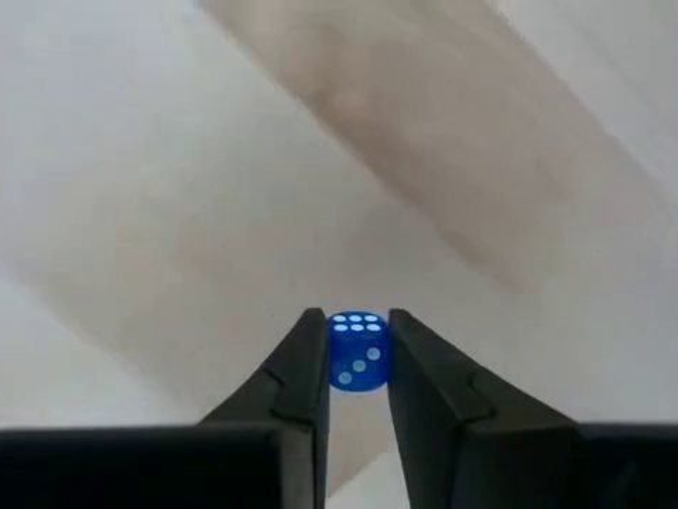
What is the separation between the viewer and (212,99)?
0.117m

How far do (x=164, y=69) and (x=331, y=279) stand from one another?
0.070 m

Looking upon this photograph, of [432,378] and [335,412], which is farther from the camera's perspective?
[335,412]

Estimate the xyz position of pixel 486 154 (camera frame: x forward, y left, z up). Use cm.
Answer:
(12.1, -3.8, 2.6)

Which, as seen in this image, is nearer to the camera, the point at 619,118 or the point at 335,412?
the point at 619,118

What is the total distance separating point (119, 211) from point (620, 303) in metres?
0.143

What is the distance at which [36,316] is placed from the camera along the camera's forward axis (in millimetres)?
133

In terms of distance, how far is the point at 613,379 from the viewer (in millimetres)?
139

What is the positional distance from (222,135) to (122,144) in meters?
0.027

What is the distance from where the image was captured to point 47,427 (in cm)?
14.5

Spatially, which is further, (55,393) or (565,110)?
(55,393)

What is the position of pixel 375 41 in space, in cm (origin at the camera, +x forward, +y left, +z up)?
(11.3, -0.9, 5.2)

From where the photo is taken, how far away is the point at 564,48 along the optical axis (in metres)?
0.114

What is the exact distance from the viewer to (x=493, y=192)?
12.4cm

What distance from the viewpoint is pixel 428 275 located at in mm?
130

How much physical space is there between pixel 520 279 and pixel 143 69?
115 millimetres

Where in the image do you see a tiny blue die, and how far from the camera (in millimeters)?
(356,351), 101 millimeters

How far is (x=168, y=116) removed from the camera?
0.386ft
